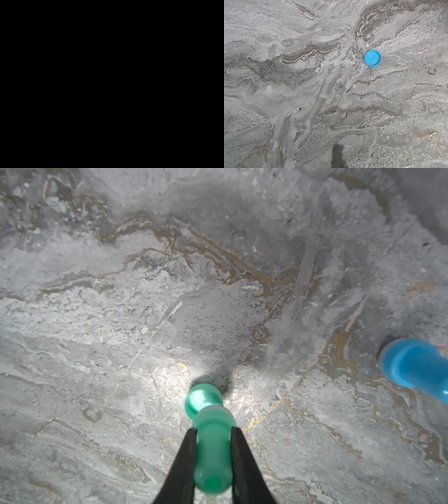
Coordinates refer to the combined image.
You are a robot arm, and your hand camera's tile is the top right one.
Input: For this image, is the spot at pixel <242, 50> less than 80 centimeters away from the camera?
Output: yes
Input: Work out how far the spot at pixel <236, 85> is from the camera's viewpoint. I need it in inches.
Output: Roughly 15.1 inches from the viewpoint.
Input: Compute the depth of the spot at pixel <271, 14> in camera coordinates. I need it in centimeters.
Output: It's about 42.0 centimeters away.
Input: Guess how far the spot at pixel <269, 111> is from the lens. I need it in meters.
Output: About 0.359 meters.
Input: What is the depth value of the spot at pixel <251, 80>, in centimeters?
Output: I'd estimate 38.2 centimeters.
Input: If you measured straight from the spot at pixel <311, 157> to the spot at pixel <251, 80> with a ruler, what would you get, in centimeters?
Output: Straight line: 14.4 centimeters.
